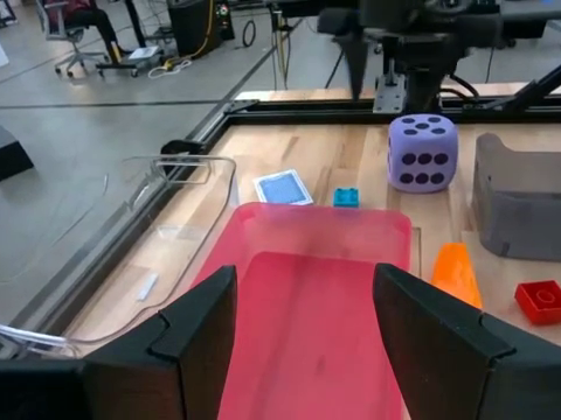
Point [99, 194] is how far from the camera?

Maybe 234.8 centimeters.

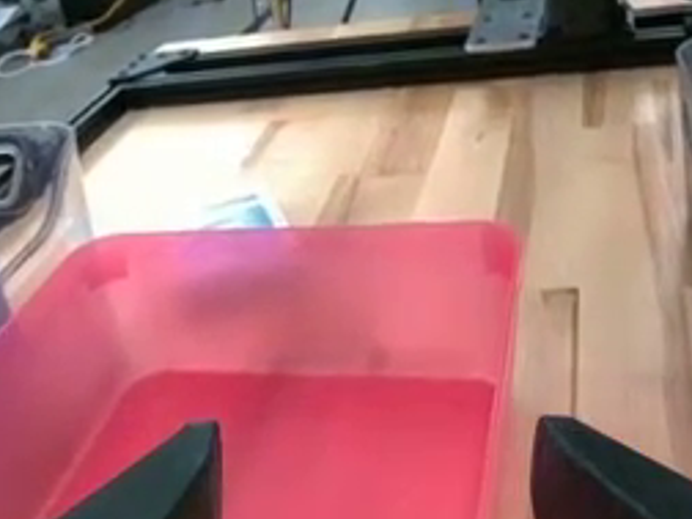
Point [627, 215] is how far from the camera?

Maybe 45.7 centimeters.

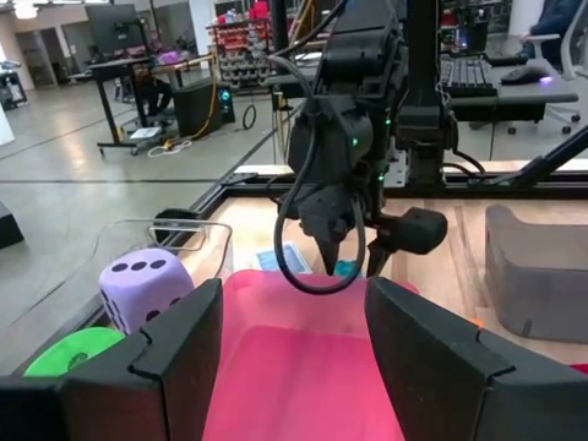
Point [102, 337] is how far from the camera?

Maybe 31.5 centimeters.

